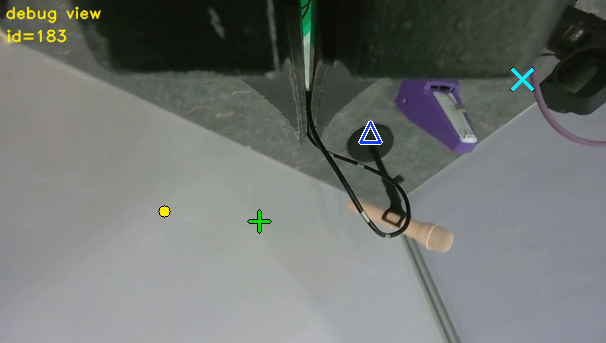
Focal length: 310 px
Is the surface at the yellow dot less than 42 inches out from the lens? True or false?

true

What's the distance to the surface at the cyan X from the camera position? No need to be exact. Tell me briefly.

Its depth is about 28 inches.

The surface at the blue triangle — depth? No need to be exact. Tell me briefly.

29 inches.

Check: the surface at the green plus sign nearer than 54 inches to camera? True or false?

true

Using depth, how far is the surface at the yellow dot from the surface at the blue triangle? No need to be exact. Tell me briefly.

Around 19 inches.

